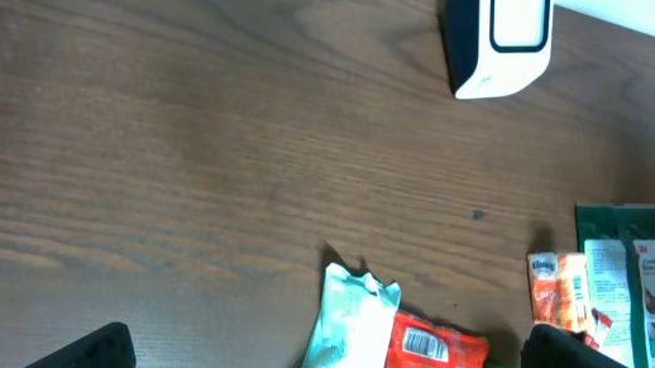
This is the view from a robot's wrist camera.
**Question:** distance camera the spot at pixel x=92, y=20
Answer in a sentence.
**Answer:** The spot at pixel x=92, y=20 is at a depth of 344mm.

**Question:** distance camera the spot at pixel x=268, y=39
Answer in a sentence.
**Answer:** The spot at pixel x=268, y=39 is at a depth of 391mm.

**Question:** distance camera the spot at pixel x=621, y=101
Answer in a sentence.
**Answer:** The spot at pixel x=621, y=101 is at a depth of 530mm.

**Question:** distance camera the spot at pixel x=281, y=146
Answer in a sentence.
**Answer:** The spot at pixel x=281, y=146 is at a depth of 377mm.

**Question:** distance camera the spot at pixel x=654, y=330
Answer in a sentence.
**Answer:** The spot at pixel x=654, y=330 is at a depth of 462mm.

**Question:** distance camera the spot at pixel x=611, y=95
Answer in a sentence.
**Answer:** The spot at pixel x=611, y=95 is at a depth of 526mm.

